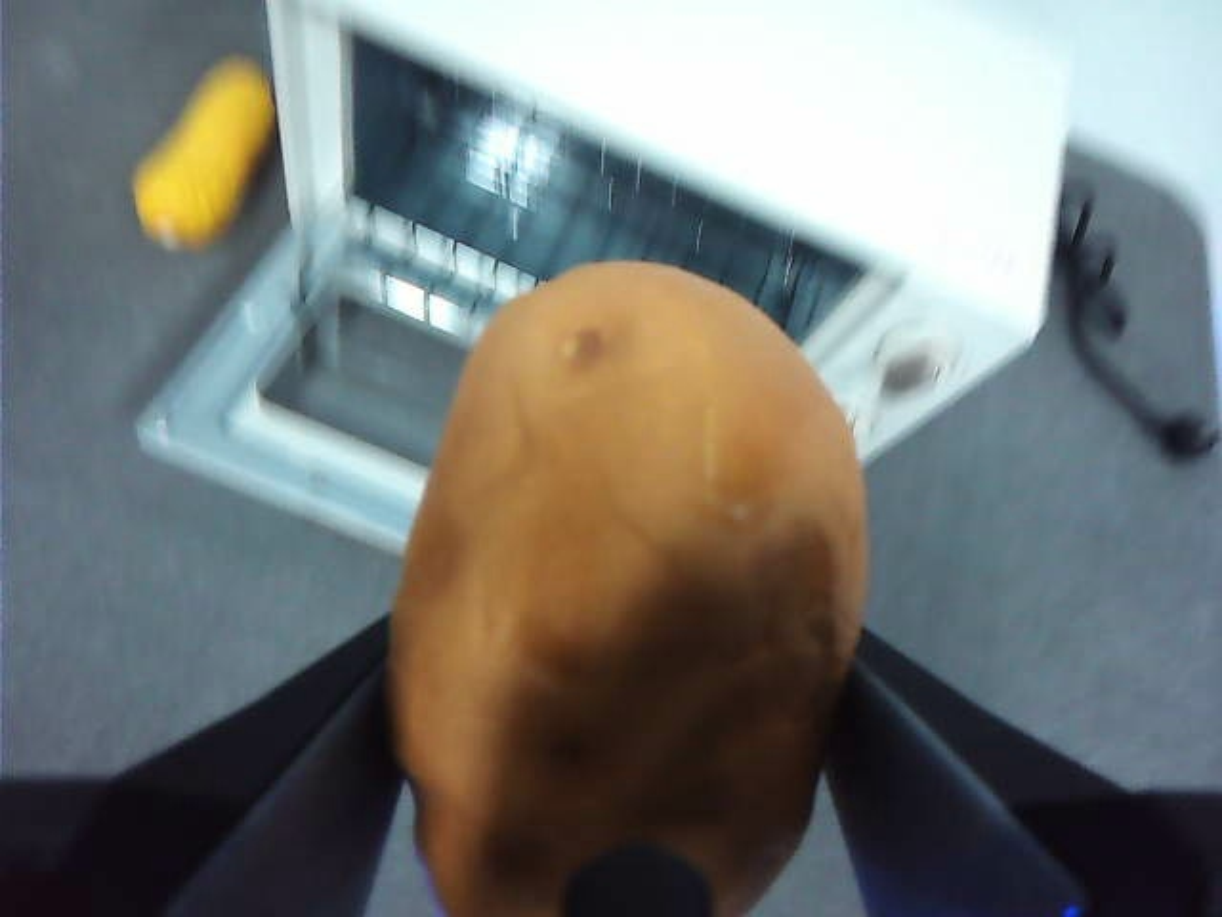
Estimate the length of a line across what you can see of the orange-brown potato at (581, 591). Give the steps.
Real size ~ 5.2 cm
Edges: (403, 579), (860, 612)
Apparent size = sqrt((860 - 403)**2 + (612 - 579)**2) = 458 px
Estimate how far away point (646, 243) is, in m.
0.548
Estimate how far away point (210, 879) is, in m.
0.072
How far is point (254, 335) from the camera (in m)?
0.456
